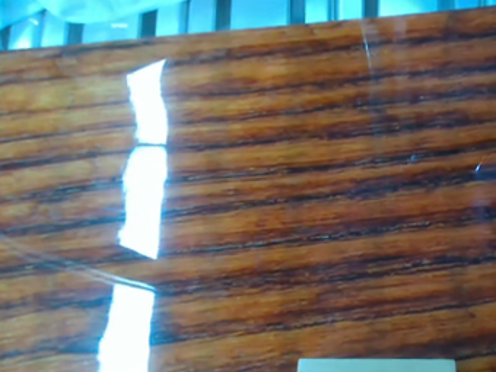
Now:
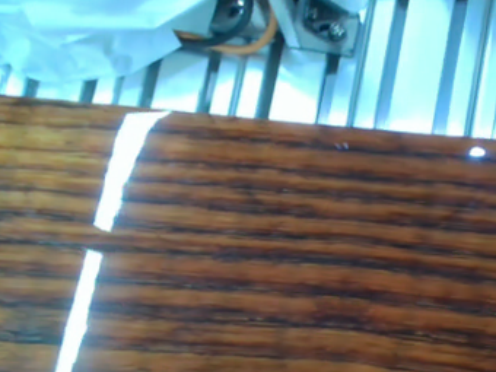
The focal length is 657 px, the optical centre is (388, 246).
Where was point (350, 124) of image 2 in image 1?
[484, 3]
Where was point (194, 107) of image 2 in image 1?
[284, 18]
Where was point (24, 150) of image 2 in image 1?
[78, 109]
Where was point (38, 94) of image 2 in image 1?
[85, 39]
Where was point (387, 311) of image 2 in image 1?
out of view
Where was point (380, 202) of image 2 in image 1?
out of view
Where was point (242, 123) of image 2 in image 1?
[350, 27]
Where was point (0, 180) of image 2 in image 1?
[54, 150]
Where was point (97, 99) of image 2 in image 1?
[161, 32]
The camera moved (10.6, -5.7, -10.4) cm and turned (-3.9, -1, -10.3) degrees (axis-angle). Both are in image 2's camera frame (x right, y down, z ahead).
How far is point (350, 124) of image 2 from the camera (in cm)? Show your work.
Same point in image 1: (484, 3)
Lens distortion: small
With the camera's turn undone = (484, 3) rotated by (3.9, 1, 10.3) degrees = (546, -27)
Shift in x = 546 − 350 = 196 px
Pixels from centre = 546 − 388 = 158 px
Depth = (focal length × move right − pixels from centre × move ahead) / shift = (657 × 10.6 − 158 × (-10.4)) / 196 = (6964.2 − (-1643.2)) / 196 = 8607.4 / 196 = 43.9 cm
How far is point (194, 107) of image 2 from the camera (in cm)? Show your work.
Same point in image 1: (284, 18)
Lens distortion: small
With the camera's turn undone = (284, 18) rotated by (3.9, 1, 10.3) degrees = (341, -47)
Shift in y = -47 − 107 = -154 px
Pixels from centre = -47 − 246 = -293 px
Depth = (focal length × move down − pixels from centre × move ahead) / shift = (657 × (-5.7) − (-293) × (-10.4)) / (-154) = (-3744.9 − 3047.2) / (-154) = -6792.1 / (-154) = 44.1 cm
